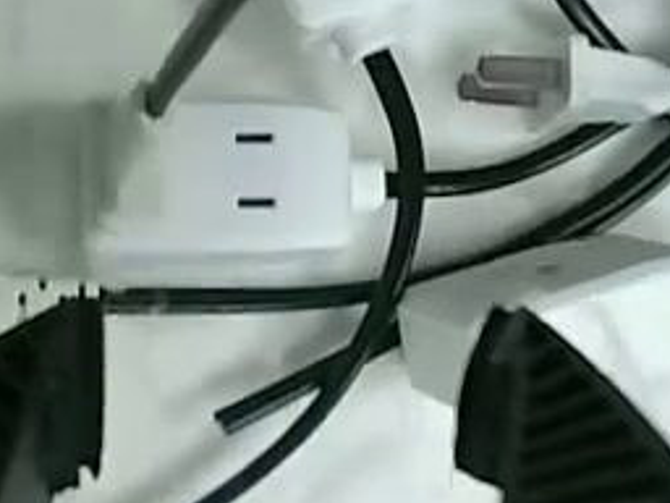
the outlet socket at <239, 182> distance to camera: 21.3 centimeters
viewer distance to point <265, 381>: 21.9 centimeters
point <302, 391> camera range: 21.3 centimeters
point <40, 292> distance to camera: 21.1 centimeters
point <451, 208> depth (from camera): 23.2 centimeters
